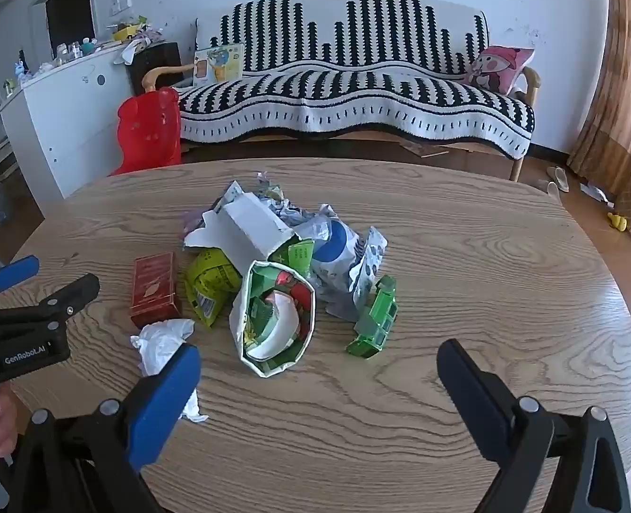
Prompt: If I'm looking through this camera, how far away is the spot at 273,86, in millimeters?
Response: 948 millimeters

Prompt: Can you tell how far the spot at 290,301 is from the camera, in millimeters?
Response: 238 millimeters

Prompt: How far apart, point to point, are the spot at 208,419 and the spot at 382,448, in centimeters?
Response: 14.2 centimeters

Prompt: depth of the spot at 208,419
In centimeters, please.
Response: 20.2 centimeters

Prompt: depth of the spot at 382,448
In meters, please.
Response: 0.180 meters

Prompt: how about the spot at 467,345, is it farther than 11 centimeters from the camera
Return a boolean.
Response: true

